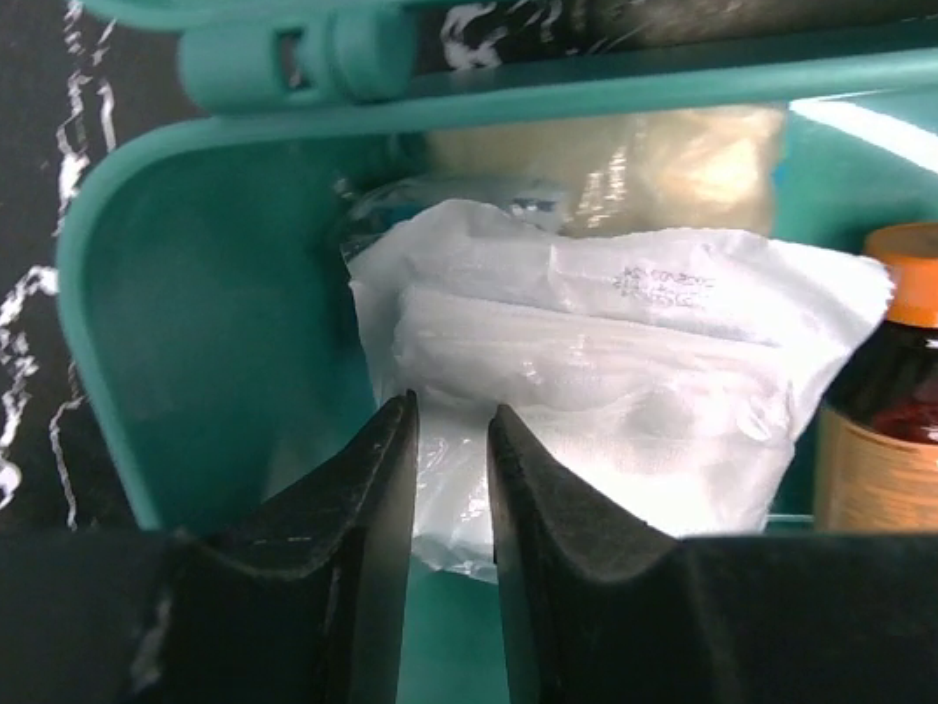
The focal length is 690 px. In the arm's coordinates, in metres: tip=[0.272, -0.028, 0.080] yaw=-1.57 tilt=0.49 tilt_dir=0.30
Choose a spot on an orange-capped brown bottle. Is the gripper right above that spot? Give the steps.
Orange-capped brown bottle: pixel (919, 445)
Going straight down, the gripper lands at: (452, 411)
Gap right in the image ≈ 0.105 m
Gap up in the image ≈ -0.007 m
Image right, in the arm's axes = (cos(yaw), sin(yaw)) = (cos(-1.57), sin(-1.57)) = (0.001, -1.000)
Image up, in the arm's axes = (-sin(yaw), cos(yaw)) = (1.000, 0.001)
Move = gap right · image right + gap up · image up = 0.105 · (0.001, -1.000) + (-0.007) · (1.000, 0.001) = (-0.007, -0.105) m
Goal = tip + move = (0.272, -0.028) + (-0.007, -0.105) = (0.265, -0.133) m
Distance to move = √((-0.007)² + (-0.105)²) = 0.105 m
Lined up (within 0.02 m)? 0.105 ≥ 0.02, so no
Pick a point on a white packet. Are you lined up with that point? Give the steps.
White packet: pixel (671, 358)
Going straight down, the gripper lands at: (452, 411)
Gap right in the image ≈ 0.045 m
Gap up in the image ≈ 0.017 m
Image right, in the arm's axes = (cos(yaw), sin(yaw)) = (cos(-1.57), sin(-1.57)) = (0.001, -1.000)
Image up, in the arm's axes = (-sin(yaw), cos(yaw)) = (1.000, 0.001)
Move = gap right · image right + gap up · image up = 0.045 · (0.001, -1.000) + 0.017 · (1.000, 0.001) = (0.017, -0.045) m
Goal = tip + move = (0.272, -0.028) + (0.017, -0.045) = (0.289, -0.073) m
Distance to move = √(0.017² + (-0.045)²) = 0.048 m
Lined up (within 0.02 m)? 0.048 ≥ 0.02, so no
